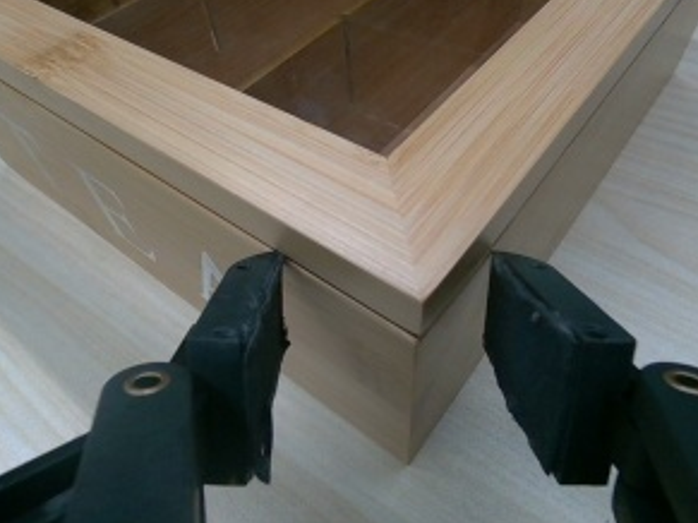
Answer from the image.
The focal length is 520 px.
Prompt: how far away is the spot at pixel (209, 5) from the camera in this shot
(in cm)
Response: 20.3

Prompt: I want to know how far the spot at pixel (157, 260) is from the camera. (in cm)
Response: 17.7

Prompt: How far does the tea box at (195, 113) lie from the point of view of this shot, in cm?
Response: 10.0

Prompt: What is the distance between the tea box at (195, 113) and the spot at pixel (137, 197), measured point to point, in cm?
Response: 4.6

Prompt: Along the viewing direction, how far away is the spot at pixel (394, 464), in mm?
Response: 152

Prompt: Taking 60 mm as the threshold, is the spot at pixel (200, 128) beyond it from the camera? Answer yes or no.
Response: Yes

